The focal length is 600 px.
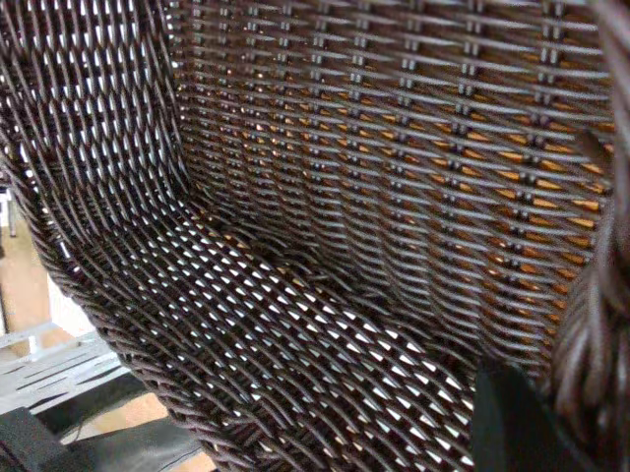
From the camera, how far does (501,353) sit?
0.241m
